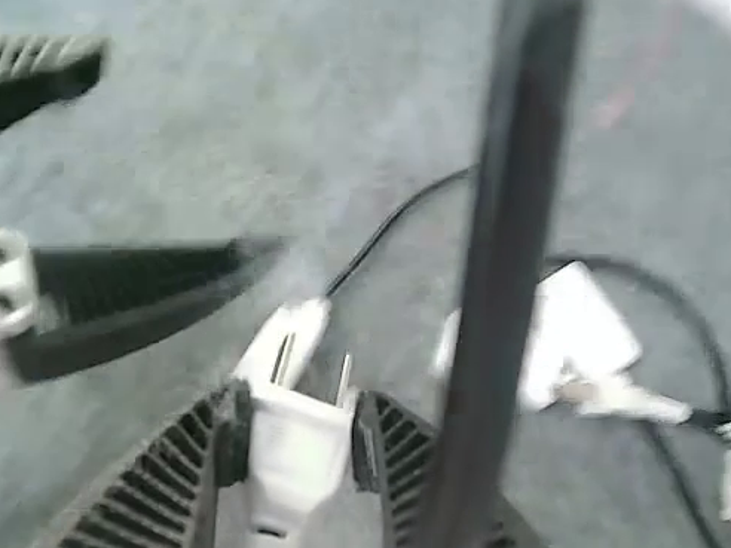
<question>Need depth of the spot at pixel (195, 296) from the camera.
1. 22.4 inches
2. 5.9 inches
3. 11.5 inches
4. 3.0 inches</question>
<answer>2</answer>
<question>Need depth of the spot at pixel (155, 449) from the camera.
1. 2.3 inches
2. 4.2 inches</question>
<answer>2</answer>
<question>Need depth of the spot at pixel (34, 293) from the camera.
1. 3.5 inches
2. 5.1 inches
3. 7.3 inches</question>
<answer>2</answer>
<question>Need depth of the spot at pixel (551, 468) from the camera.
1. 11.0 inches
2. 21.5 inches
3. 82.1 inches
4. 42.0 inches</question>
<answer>1</answer>
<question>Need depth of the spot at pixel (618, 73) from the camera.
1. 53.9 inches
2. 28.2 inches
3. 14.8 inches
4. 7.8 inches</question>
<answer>3</answer>
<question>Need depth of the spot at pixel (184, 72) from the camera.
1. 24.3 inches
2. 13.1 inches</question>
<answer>2</answer>
